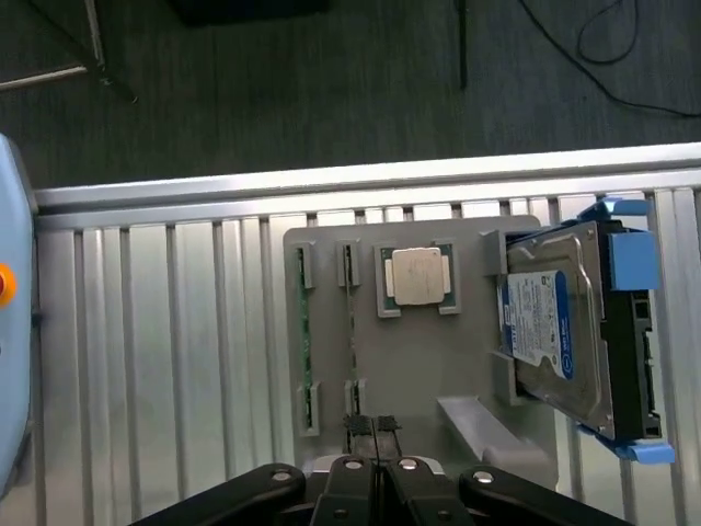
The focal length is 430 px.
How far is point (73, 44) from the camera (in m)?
0.989
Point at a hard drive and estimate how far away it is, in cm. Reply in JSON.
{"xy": [575, 329], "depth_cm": 21.8}
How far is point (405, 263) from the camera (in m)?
0.333
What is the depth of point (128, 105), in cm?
123.7
